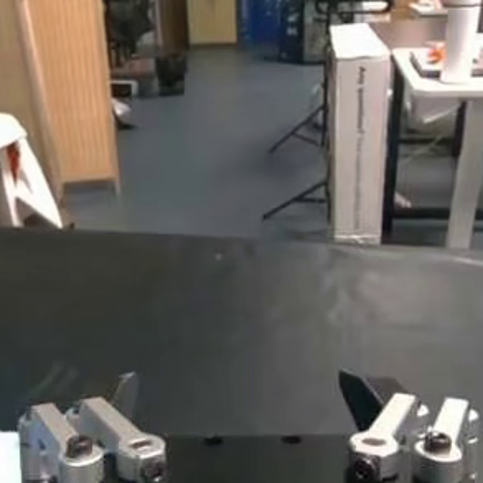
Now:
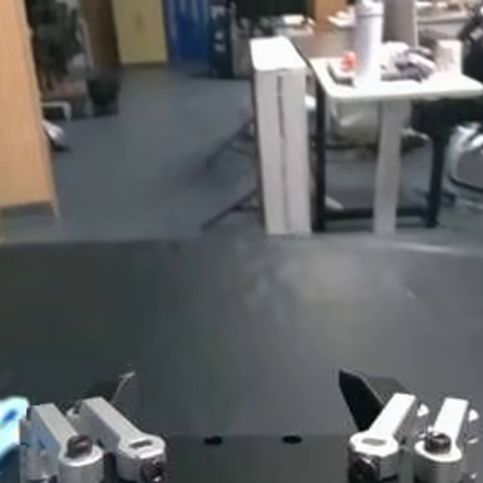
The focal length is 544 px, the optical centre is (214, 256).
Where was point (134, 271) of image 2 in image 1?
[205, 271]
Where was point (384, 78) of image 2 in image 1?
[476, 73]
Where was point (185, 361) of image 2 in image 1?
[259, 380]
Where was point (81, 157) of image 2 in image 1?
[146, 136]
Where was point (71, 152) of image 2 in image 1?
[136, 131]
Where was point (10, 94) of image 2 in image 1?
[82, 71]
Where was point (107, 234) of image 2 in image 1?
[167, 217]
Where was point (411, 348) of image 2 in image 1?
out of view
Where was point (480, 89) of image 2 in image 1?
out of view
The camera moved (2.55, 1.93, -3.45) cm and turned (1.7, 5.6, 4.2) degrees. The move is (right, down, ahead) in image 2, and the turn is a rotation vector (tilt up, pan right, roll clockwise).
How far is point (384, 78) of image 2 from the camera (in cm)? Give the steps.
Same point in image 1: (476, 73)
Lens distortion: small
With the camera's turn undone = (476, 73) rotated by (-1.7, -5.6, -4.2) degrees = (399, 82)
Parallax in x = 399 − 384 = 15 px
Pixels from centre = 399 − 214 = 185 px
Depth = (focal length × move right − pixels from centre × move ahead) ÷ parallax = (544 × 2.55 − 185 × (-3.45)) ÷ 15 = (1387.2 − (-638.25)) ÷ 15 = 2025.45 ÷ 15 = 135.0 cm
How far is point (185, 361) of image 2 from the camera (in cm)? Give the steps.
Same point in image 1: (259, 380)
Lens distortion: small
With the camera's turn undone = (259, 380) rotated by (-1.7, -5.6, -4.2) degrees = (215, 395)
Parallax in y = 395 − 361 = 34 px
Pixels from centre = 395 − 256 = 139 px
Depth = (focal length × move down − pixels from centre × move ahead) ÷ parallax = (544 × 1.93 − 139 × (-3.45)) ÷ 34 = (1049.92 − (-479.55)) ÷ 34 = 1529.47 ÷ 34 = 45.0 cm
